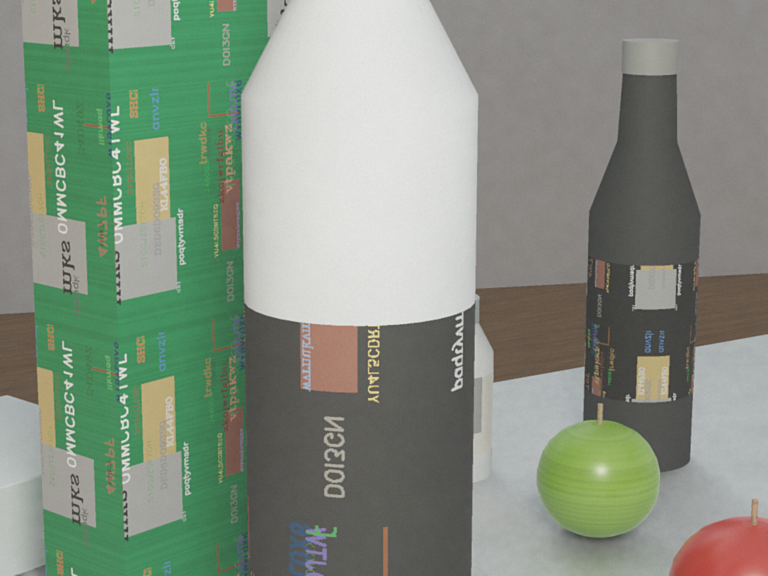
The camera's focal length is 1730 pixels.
From the viewpoint of this photo, the bottle at [644, 265] is 0.913 m away.
By my estimate, pixel [697, 373] is 1.138 m from the camera.
Of the two, pixel [520, 225] and pixel [410, 376], the one nearest the camera is pixel [410, 376].
From the bottle at [644, 265] to pixel [520, 225] it is 3.487 m.
Pixel [239, 562] appears at a camera distance of 0.764 m.
The 3D distance between pixel [367, 222] and pixel [410, 376] comes to 0.060 m.
